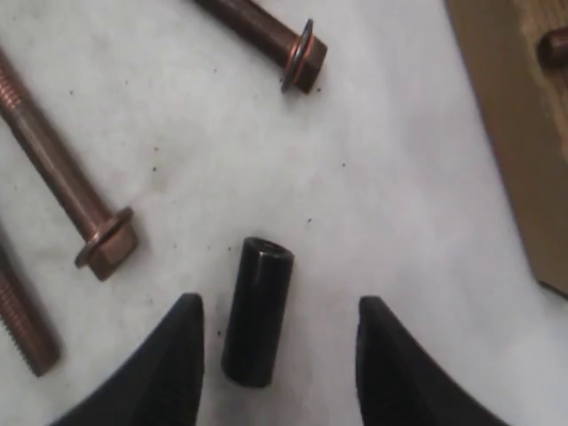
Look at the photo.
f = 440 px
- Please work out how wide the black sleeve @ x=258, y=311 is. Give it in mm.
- 16 millimeters.
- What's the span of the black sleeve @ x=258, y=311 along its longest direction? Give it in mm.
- 44 millimeters.
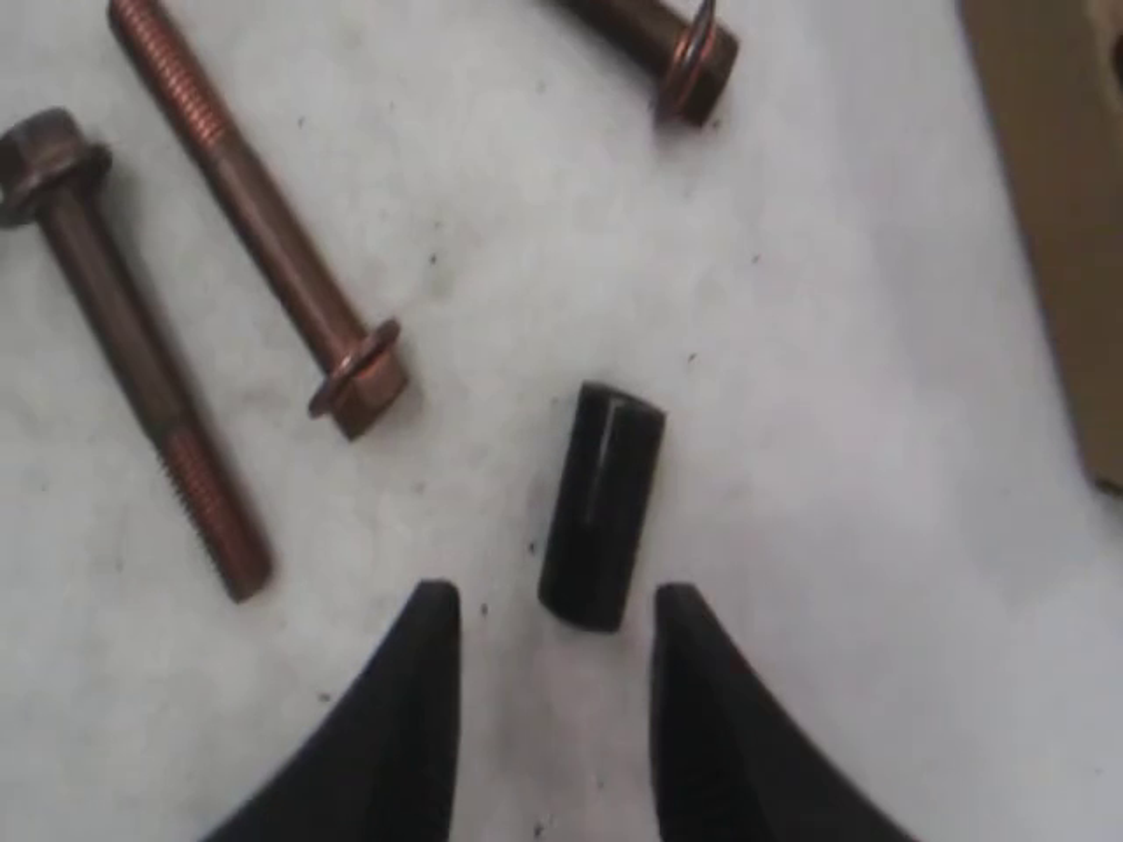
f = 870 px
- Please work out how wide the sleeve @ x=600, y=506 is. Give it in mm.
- 16 millimeters.
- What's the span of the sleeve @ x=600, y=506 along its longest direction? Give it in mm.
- 42 millimeters.
